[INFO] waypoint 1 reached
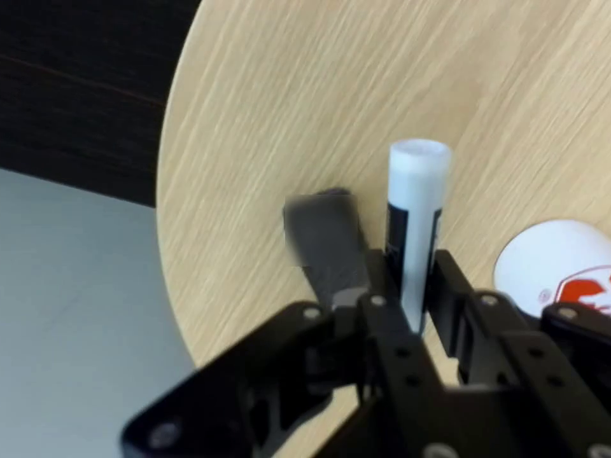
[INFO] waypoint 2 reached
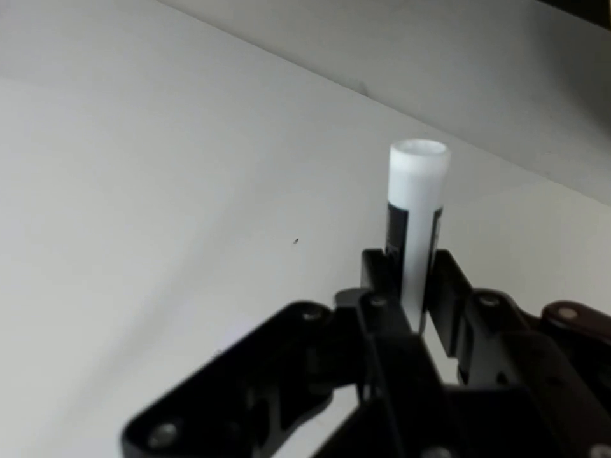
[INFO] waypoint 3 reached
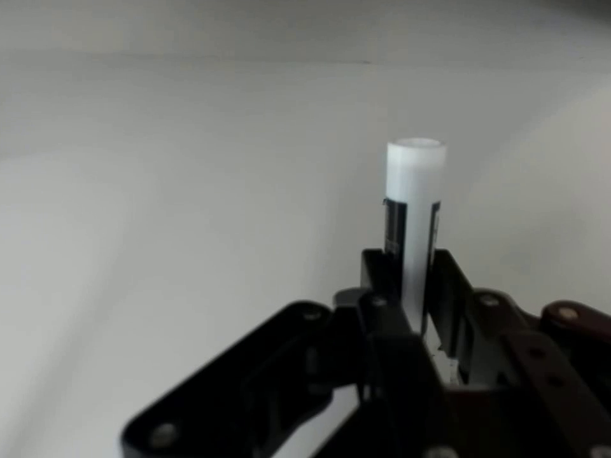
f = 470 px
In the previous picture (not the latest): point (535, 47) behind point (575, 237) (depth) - 0.391 m
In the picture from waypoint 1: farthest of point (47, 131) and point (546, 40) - point (47, 131)
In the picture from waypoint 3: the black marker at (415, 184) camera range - 0.142 m
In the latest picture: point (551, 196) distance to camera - 0.311 m
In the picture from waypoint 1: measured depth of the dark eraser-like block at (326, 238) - 0.328 m
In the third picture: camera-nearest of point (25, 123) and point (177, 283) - point (177, 283)
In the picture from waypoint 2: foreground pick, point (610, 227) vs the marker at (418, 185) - the marker at (418, 185)
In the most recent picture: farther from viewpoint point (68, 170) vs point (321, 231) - point (68, 170)
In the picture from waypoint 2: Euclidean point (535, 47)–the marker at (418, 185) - 0.861 m
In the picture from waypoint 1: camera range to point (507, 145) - 0.320 m
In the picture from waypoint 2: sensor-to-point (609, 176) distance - 0.587 m
